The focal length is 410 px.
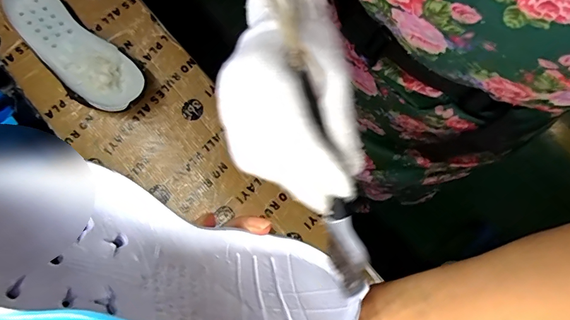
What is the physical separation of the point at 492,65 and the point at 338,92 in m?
0.098

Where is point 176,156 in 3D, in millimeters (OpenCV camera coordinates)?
(-165, -5, 607)

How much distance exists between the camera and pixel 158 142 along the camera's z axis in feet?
1.988

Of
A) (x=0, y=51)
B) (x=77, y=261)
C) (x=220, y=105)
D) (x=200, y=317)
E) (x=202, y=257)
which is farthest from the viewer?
(x=0, y=51)

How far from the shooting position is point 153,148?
23.78 inches

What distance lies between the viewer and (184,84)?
62.1 cm

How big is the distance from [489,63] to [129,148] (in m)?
0.501

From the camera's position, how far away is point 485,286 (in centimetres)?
27.6

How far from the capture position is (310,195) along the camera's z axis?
25.4cm

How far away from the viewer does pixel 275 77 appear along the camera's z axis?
0.748ft

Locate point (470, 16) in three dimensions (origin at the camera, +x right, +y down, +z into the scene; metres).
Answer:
(0.100, -0.078, 0.225)

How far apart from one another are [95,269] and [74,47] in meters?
0.518

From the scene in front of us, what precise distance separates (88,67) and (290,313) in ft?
1.650

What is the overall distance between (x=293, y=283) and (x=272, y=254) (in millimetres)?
23

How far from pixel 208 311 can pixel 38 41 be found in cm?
54.8

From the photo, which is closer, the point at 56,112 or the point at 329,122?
the point at 329,122

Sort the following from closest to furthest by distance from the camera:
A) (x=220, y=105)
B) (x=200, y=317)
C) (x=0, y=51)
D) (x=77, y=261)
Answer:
1. (x=77, y=261)
2. (x=200, y=317)
3. (x=220, y=105)
4. (x=0, y=51)

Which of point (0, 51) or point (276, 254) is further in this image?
point (0, 51)

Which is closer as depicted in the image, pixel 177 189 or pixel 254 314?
pixel 254 314

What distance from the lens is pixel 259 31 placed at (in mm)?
251

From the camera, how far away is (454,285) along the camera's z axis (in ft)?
0.927

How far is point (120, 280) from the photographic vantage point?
181 mm

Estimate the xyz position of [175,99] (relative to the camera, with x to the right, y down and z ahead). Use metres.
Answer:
(-0.170, -0.094, 0.618)
